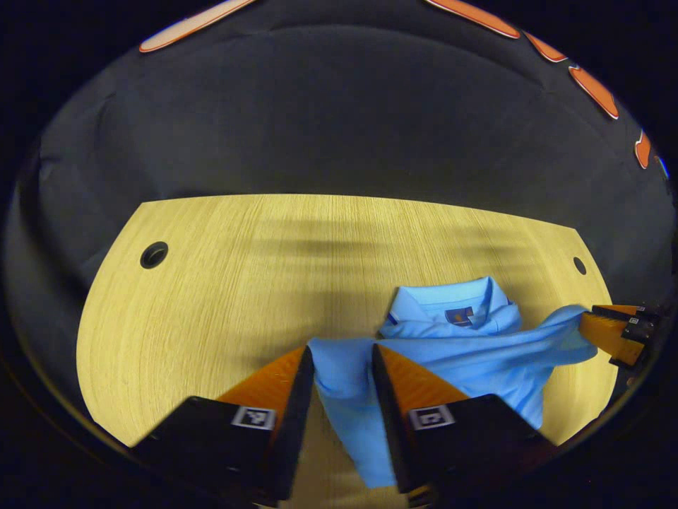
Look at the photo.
Seen from the camera, pixel (250, 260) lies at a depth of 27.0 cm.
From the lens, the wooden table @ (207, 297) is about 23.2 cm away.
A straight line from pixel (250, 260) to the blue polo shirt @ (455, 346) would be 26.2 cm long.
Comparing the blue polo shirt @ (455, 346) and pixel (419, 297), the smaller distance from the camera belongs to the blue polo shirt @ (455, 346).
Of pixel (353, 413) and pixel (253, 252), nearest the camera position is pixel (353, 413).
The distance separating pixel (419, 297) and pixel (253, 252) is roughly 21.5 cm.
The distance between the lens and pixel (504, 119) is 21.6 cm.
